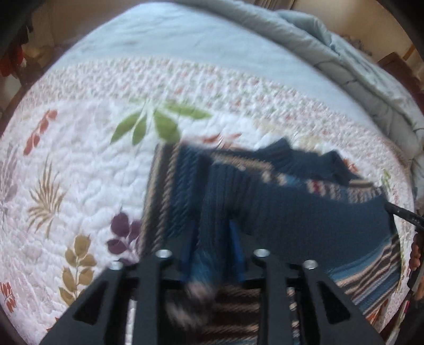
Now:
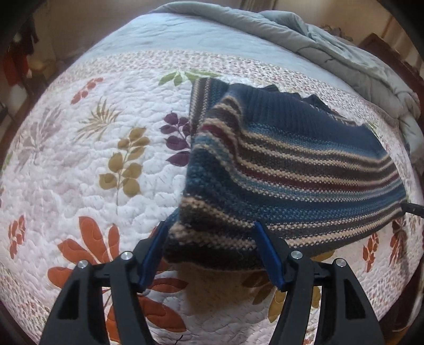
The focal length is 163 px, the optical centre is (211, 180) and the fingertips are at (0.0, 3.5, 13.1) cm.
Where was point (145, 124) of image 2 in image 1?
[89, 232]
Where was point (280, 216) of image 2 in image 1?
out of view
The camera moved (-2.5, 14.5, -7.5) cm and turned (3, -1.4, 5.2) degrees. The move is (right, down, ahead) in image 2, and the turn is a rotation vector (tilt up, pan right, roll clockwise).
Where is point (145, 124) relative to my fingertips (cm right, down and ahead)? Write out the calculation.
Match in image 1: (89, 232)
Lens distortion: too large to triangulate
Estimated depth ≈ 20.0 cm
Right of the camera ≈ -8.9 cm
Down from the camera ≈ -7.6 cm
From the fingertips = (right, down, depth) − fingertips = (-8.9, -7.6, 20.0) − (0.0, 3.5, 13.1) = (-8.9, -11.1, 6.9) cm
Would the fingertips close on that exact spot? no
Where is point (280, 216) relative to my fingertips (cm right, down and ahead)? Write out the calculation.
Match in image 1: out of view, so can't triangulate
Estimated depth ≈ 14.3 cm
Right of the camera ≈ 6.6 cm
Down from the camera ≈ 3.4 cm
From the fingertips = (right, down, depth) − fingertips = (6.6, 3.4, 14.3) − (0.0, 3.5, 13.1) = (6.6, -0.1, 1.2) cm
Would the fingertips close on that exact spot? no
